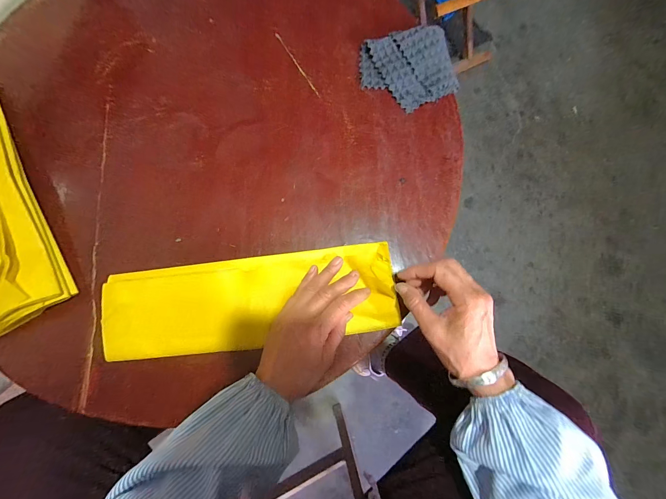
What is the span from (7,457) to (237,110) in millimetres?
508

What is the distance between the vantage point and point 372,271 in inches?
14.07

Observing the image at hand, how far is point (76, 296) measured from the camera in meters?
0.366

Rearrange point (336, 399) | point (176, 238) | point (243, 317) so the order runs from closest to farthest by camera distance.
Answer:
point (243, 317) < point (176, 238) < point (336, 399)

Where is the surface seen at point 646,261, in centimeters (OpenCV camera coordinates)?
(95.4, 3.7, 88.4)

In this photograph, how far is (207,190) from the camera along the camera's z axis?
404 millimetres

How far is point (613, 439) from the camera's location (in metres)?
0.827

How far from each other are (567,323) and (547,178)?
468 millimetres

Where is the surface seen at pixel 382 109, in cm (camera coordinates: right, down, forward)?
(7.2, -20.6, 42.7)

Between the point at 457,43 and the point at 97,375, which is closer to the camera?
the point at 97,375

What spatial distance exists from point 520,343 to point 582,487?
28.55 inches

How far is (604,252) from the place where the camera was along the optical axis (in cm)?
92.3

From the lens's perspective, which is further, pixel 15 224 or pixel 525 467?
pixel 15 224

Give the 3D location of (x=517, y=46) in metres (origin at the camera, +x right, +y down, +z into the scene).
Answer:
(0.780, -0.860, 1.229)

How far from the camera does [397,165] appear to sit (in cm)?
41.0

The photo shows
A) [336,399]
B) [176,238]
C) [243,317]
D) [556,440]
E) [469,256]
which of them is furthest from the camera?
[469,256]

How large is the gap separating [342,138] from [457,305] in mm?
275

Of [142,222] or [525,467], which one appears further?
[142,222]

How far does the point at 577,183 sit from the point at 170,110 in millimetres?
1230

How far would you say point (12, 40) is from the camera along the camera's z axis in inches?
17.53

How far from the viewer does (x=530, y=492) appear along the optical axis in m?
0.252

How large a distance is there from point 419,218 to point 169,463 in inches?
15.14

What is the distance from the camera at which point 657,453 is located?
2.685 feet
